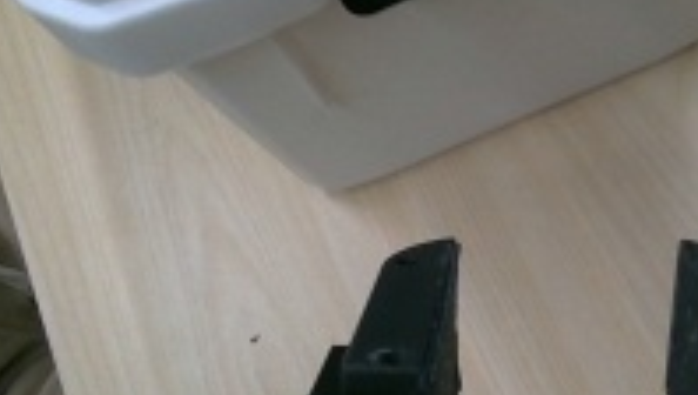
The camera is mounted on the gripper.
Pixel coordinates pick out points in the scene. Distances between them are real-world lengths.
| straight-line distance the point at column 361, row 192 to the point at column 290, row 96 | 8.1 cm |
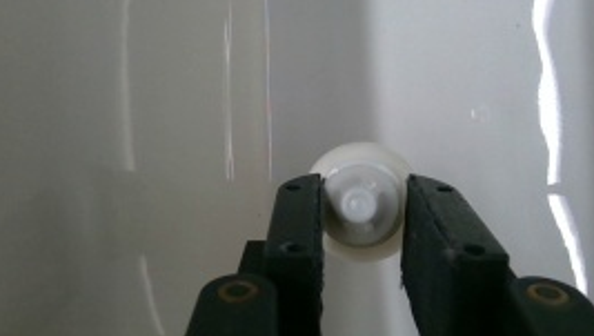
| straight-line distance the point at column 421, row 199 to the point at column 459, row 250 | 2.0 cm |
